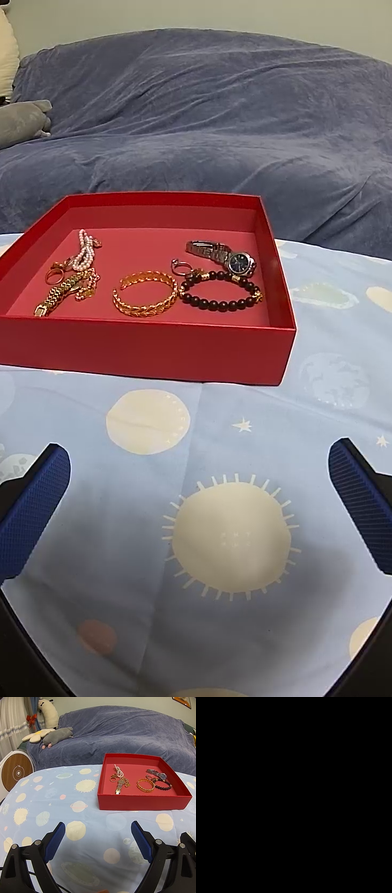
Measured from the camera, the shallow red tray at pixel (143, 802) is 7.0 inches away.
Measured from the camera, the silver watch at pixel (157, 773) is 11.2 inches away.
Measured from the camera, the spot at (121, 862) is 4.9 inches away.
